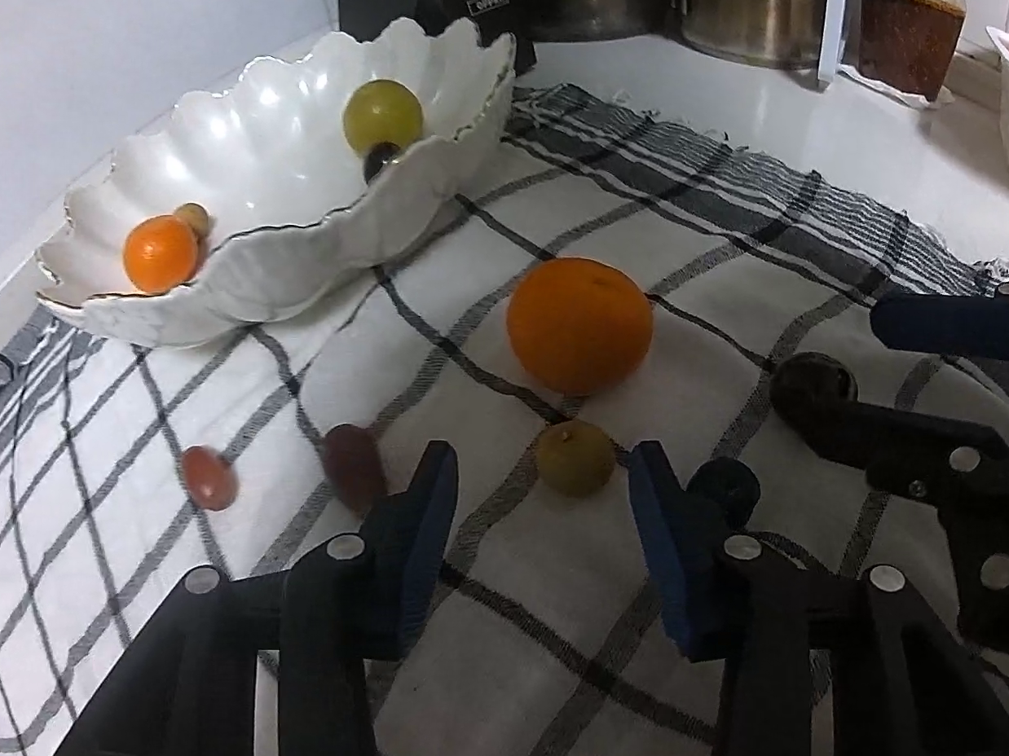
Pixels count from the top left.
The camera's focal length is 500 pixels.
Test: the small green fruit near (574, 456) width greater than 0.0092 meters? Yes or no?
Answer: Yes
Let me check the distance from the checked cloth near (548, 627) to the small green fruit near (574, 456).
Answer: 0.047 meters
